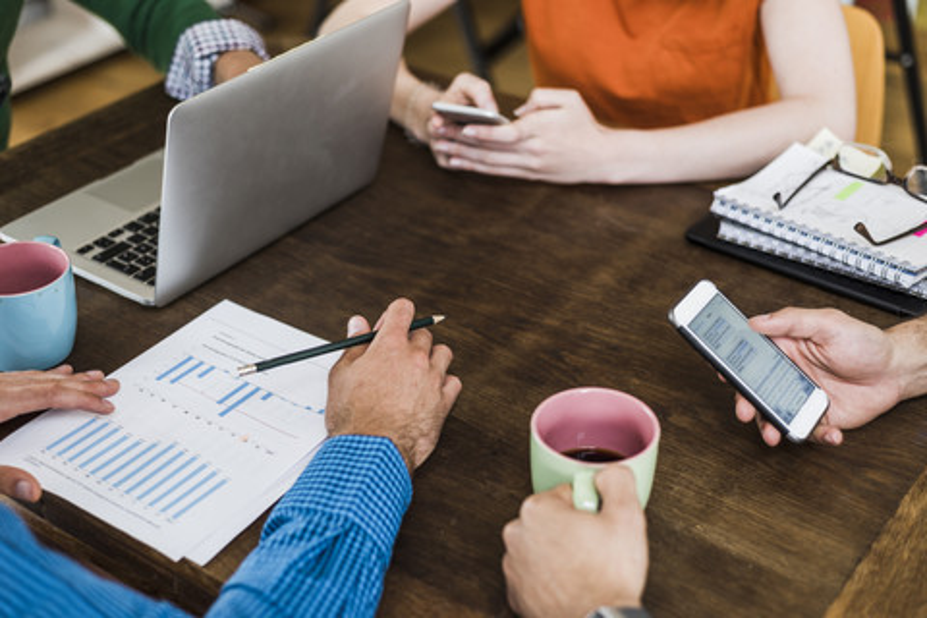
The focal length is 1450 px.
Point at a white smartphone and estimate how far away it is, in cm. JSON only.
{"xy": [750, 362], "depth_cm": 103.9}
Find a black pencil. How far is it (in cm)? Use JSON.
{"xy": [329, 348], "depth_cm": 108.9}
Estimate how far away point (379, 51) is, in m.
1.25
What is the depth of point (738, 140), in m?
1.35
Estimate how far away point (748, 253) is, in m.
1.23
